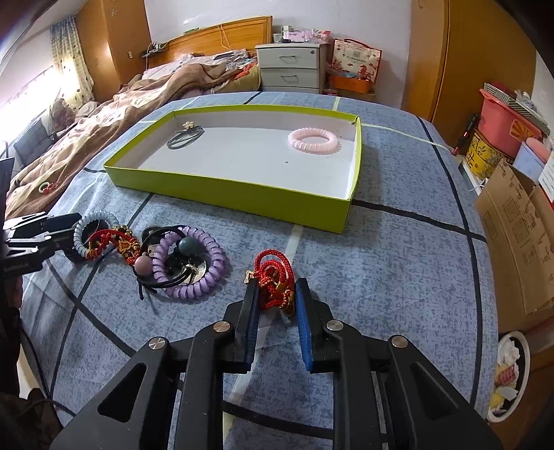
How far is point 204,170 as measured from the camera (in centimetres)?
20.3

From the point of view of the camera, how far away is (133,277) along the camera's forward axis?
0.440 feet

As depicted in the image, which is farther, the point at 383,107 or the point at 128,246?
the point at 383,107

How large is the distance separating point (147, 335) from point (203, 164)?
0.565ft

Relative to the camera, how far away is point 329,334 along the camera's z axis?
0.226 feet

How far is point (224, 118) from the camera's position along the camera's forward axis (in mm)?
257

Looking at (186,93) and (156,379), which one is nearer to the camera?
(156,379)

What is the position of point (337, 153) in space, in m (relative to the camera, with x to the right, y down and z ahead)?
(0.064, -0.082, 0.205)

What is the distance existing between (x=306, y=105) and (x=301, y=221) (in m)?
0.246

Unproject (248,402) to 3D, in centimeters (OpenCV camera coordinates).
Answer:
(-1.4, 8.8, 8.4)

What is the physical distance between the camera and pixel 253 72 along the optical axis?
3.487 ft

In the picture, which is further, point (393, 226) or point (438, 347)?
point (393, 226)

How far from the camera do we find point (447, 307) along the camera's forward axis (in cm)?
10.2

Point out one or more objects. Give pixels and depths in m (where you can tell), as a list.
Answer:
- brown blanket [104,121]
- green tray [225,194]: 0.152 m
- pink spiral tie [313,140]
- waste bin [509,374]
- red cord bracelet [274,273]
- purple spiral tie [194,263]

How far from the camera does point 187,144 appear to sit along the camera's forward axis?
0.801 feet

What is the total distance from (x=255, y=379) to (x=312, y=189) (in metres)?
0.145

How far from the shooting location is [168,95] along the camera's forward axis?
2.064 ft

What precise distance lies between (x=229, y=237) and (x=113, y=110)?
1415mm
